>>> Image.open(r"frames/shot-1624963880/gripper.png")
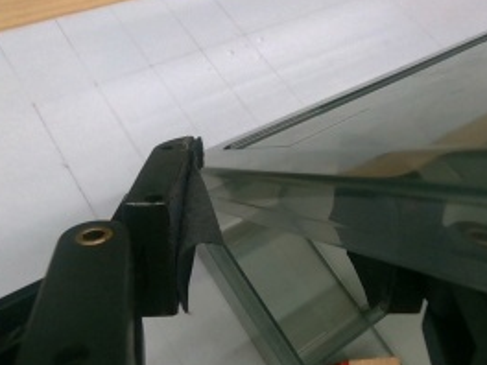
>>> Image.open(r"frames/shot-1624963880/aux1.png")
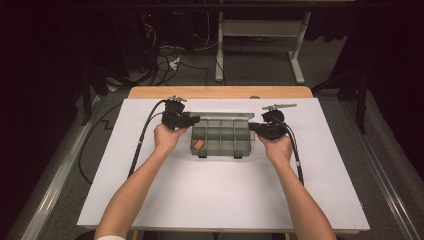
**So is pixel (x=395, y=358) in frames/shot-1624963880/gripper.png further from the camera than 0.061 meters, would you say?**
Yes

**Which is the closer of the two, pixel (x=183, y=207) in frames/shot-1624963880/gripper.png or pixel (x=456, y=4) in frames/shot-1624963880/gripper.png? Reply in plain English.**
Going with pixel (x=183, y=207) in frames/shot-1624963880/gripper.png.

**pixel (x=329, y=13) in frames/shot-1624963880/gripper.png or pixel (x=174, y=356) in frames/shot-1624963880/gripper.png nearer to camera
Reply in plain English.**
Pixel (x=174, y=356) in frames/shot-1624963880/gripper.png is closer to the camera.

